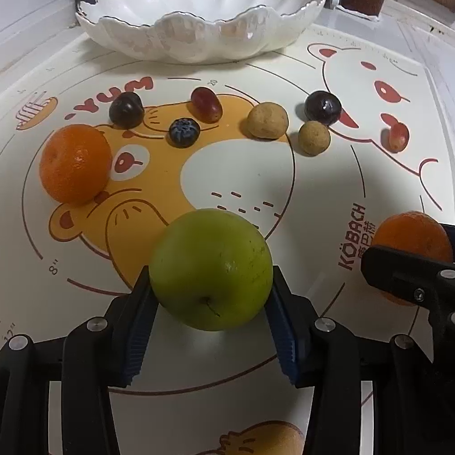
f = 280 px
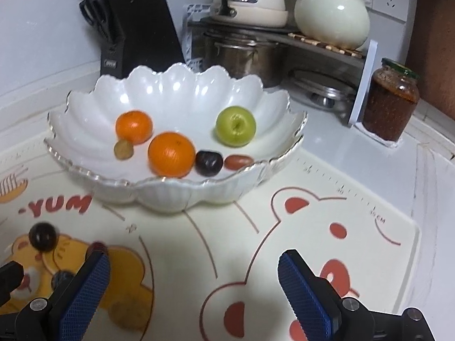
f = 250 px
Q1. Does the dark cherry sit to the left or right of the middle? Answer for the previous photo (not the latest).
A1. Right.

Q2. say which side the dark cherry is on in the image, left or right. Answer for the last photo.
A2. Left.

